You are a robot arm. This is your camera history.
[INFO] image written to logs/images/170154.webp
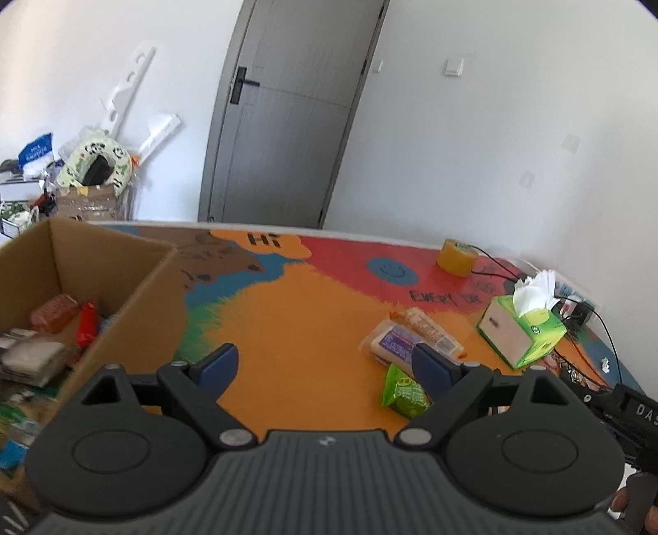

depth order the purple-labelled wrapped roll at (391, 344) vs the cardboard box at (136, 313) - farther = the purple-labelled wrapped roll
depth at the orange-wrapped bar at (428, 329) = 34.3 cm
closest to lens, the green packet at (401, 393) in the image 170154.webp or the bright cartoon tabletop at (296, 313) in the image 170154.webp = the green packet
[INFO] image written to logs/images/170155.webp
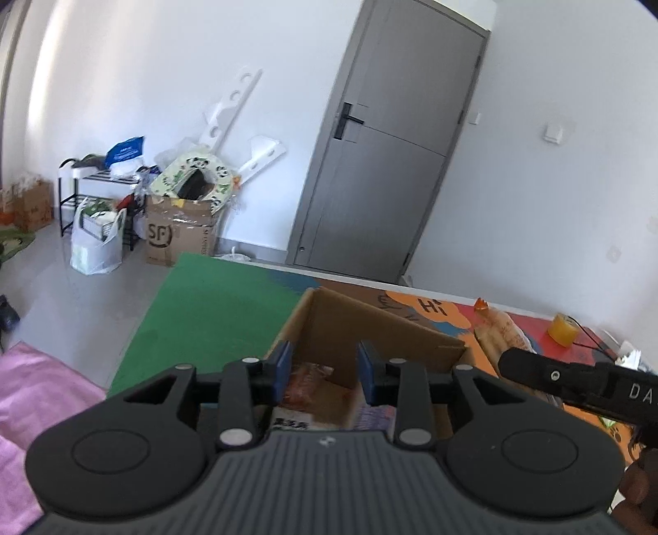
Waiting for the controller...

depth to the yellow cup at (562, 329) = 54.8 cm
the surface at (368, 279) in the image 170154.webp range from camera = 46.4 cm
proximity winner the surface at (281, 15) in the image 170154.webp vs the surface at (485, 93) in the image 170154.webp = the surface at (485, 93) in the image 170154.webp
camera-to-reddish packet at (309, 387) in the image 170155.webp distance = 26.5 cm
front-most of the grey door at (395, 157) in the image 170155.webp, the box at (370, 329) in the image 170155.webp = the box
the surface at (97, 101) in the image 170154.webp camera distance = 113.7 cm
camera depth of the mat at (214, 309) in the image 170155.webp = 34.8 cm
